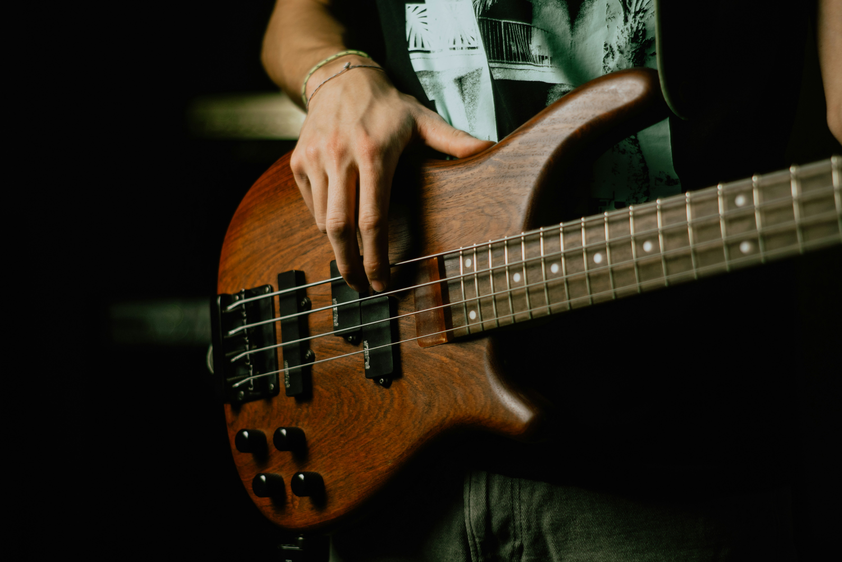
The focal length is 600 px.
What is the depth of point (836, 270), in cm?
60.7
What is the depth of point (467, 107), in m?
0.463
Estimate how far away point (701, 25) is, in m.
0.327
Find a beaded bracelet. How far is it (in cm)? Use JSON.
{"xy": [331, 77], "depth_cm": 46.6}
